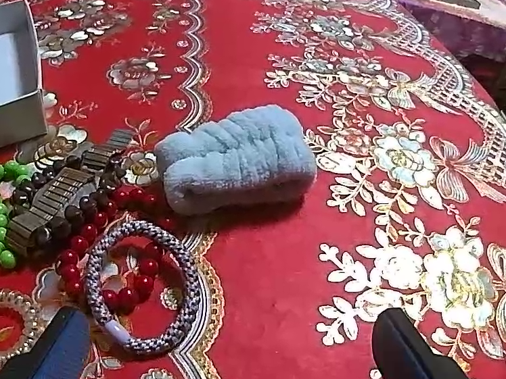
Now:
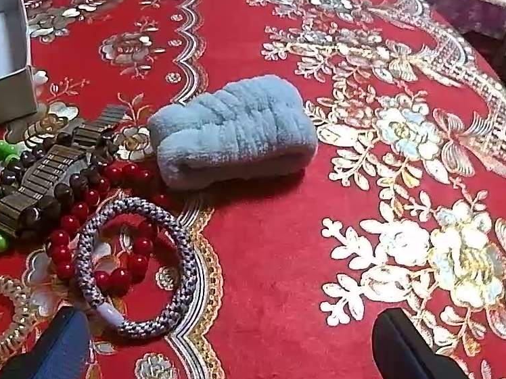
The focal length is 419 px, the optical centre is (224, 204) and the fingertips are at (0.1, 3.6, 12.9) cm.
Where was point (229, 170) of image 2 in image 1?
[232, 196]
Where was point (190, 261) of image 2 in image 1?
[194, 283]
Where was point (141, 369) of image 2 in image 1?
out of view
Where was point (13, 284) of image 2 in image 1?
[23, 299]
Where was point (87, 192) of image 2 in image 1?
[96, 215]
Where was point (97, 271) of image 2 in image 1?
[105, 290]
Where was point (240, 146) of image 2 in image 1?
[243, 173]
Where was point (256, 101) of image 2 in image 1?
[258, 131]
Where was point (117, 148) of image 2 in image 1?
[124, 173]
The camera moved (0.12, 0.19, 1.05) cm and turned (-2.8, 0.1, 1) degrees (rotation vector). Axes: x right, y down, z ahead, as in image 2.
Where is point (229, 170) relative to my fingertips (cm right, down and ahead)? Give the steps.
In image 1: (232, 196)
Lens distortion: small
Corrected for the turn = (232, 196) rotated by (2.8, -0.1, -1) degrees = (231, 175)
Disparity in y = 175 - 170 = 5 px, too small to triangulate
Depth ≈ 20.8 cm
Right of the camera = (x - centre x) * depth / focal length = (229 - 224) * 20.8 / 419 = 0.2 cm
Down from the camera = (y - centre y) * depth / focal length = (170 - 204) * 20.8 / 419 = -1.7 cm
From the fingertips = (right, down, depth) - fingertips = (0.2, -1.7, 20.8) - (0.1, 3.6, 12.9) = (0.1, -5.3, 7.9) cm
Between the fingers? no
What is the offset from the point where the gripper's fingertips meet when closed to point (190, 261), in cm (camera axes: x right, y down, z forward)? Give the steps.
In image 1: (194, 283)
Lens distortion: small
Corrected for the turn = (194, 283) rotated by (2.8, -0.1, -1) degrees = (195, 262)
Disparity in x = 195 - 190 = 5 px, too small to triangulate
Depth ≈ 18.0 cm
Right of the camera = (x - centre x) * depth / focal length = (190 - 224) * 18.0 / 419 = -1.5 cm
Down from the camera = (y - centre y) * depth / focal length = (261 - 204) * 18.0 / 419 = 2.4 cm
From the fingertips = (right, down, depth) - fingertips = (-1.5, 2.4, 18.0) - (0.1, 3.6, 12.9) = (-1.6, -1.2, 5.1) cm
Between the fingers? no
